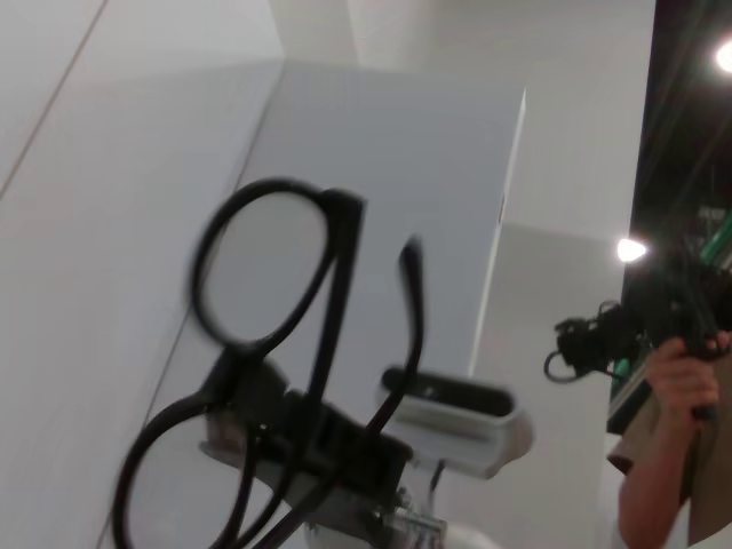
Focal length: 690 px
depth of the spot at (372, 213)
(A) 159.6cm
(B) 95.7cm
(B) 95.7cm
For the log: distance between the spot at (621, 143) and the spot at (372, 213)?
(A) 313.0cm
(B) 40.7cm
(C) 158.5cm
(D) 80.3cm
(C) 158.5cm
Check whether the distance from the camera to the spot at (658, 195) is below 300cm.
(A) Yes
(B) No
(B) No
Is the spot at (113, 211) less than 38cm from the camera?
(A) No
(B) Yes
(A) No
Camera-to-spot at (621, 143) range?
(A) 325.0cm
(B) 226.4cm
(B) 226.4cm
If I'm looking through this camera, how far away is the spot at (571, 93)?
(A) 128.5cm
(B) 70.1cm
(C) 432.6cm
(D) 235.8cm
(D) 235.8cm
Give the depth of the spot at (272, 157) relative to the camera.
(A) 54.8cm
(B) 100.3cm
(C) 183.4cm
(B) 100.3cm
